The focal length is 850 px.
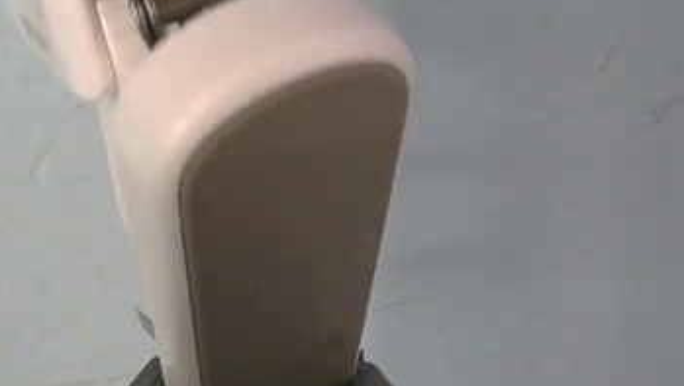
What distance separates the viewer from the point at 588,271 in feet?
0.969

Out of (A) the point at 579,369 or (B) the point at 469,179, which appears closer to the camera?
(B) the point at 469,179

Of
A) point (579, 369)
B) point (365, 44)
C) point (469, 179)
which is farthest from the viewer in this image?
point (579, 369)

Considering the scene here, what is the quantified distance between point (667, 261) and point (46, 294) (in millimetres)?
211

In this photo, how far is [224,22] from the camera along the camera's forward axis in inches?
3.02

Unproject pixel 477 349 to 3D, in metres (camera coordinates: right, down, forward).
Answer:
(0.045, 0.053, 0.284)

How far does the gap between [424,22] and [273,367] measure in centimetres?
17.8

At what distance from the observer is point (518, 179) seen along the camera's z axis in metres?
0.282

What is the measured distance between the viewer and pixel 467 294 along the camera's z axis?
28.1cm

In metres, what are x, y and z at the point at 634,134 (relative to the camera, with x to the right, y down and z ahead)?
(0.097, -0.019, 0.295)

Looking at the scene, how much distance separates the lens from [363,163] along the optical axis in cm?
8.7

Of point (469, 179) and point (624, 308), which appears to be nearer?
point (469, 179)

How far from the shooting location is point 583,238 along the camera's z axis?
293 mm

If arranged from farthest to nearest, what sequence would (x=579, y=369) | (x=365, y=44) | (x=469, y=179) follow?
(x=579, y=369)
(x=469, y=179)
(x=365, y=44)

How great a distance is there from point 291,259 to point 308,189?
1.1 cm

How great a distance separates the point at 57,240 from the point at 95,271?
1.4 cm

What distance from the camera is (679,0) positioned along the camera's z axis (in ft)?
0.967

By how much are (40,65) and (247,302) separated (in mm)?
161

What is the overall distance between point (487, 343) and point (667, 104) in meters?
0.101

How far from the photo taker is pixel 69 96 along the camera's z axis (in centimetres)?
23.2

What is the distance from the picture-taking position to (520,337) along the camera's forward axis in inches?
11.40

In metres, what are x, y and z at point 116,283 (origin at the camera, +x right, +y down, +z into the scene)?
(-0.066, 0.026, 0.242)
